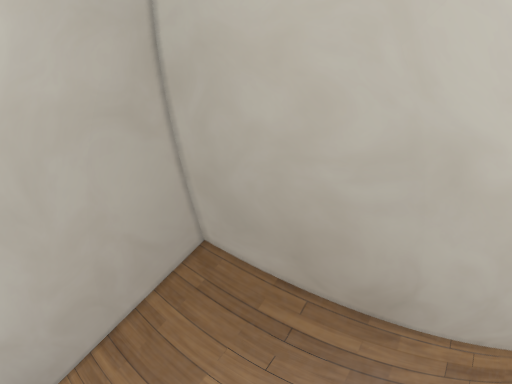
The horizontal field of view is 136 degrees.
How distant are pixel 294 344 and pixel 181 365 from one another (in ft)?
1.92

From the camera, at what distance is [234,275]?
124.9cm

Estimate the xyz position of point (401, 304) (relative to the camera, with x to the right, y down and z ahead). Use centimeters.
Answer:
(69.7, 53.9, 77.0)

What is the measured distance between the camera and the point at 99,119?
2.155ft

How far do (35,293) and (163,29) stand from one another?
1.26 metres

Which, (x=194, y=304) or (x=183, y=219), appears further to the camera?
(x=183, y=219)

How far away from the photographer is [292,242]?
95.8 centimetres

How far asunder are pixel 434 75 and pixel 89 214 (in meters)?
1.25

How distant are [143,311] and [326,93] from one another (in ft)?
4.61

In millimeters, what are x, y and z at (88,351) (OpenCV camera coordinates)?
(-987, 940, 743)

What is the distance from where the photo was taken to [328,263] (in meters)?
0.90

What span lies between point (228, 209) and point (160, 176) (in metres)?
0.39

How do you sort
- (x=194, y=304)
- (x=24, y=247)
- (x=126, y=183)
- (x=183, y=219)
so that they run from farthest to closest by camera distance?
(x=183, y=219), (x=194, y=304), (x=126, y=183), (x=24, y=247)

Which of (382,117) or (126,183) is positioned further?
(126,183)

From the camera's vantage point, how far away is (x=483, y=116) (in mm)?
292

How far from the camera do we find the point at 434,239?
0.54 meters

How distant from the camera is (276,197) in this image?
85.7 cm

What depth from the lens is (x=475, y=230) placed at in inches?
16.75

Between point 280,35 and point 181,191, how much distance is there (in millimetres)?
951

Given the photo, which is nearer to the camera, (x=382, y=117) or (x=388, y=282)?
(x=382, y=117)

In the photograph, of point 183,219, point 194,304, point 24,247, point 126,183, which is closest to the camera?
point 24,247

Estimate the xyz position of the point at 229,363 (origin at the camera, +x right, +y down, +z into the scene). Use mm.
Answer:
(-130, 839, 818)

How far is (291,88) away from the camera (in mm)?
574
